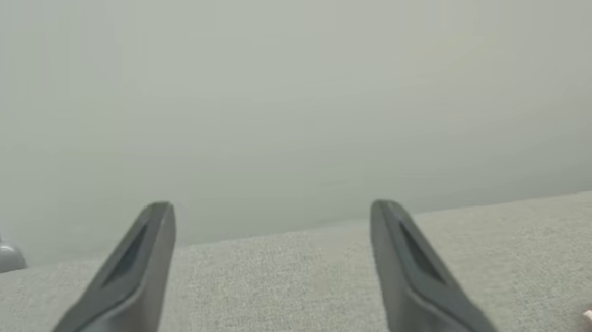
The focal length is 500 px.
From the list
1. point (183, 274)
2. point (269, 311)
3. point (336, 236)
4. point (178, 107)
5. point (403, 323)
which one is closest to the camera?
point (403, 323)

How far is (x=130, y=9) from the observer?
21.13 inches

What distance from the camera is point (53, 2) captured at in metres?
0.523

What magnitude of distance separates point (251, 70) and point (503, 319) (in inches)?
15.19

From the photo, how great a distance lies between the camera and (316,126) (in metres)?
0.621

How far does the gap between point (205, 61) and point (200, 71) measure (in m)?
0.013

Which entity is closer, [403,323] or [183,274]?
[403,323]

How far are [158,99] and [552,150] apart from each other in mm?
509

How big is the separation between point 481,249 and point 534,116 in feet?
1.094

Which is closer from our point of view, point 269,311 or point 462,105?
point 269,311

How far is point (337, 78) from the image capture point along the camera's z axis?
0.599m

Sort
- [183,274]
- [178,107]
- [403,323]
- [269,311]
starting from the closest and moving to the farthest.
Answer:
1. [403,323]
2. [269,311]
3. [183,274]
4. [178,107]

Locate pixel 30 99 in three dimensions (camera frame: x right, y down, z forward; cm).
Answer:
(-31.4, -8.0, 56.4)

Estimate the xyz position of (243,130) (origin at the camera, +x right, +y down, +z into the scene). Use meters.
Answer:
(-0.065, -0.045, 0.612)

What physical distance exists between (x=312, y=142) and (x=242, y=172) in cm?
9.8

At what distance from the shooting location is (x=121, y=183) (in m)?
0.625

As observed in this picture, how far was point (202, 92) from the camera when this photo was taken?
0.587 metres

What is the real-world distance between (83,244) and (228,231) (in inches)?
7.94

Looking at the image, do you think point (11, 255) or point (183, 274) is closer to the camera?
point (183, 274)

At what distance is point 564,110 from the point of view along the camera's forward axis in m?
0.652

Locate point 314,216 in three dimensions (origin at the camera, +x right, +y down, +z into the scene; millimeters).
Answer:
(25, 68, 674)

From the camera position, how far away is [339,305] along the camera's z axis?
327mm

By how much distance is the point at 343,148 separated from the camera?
2.095 feet
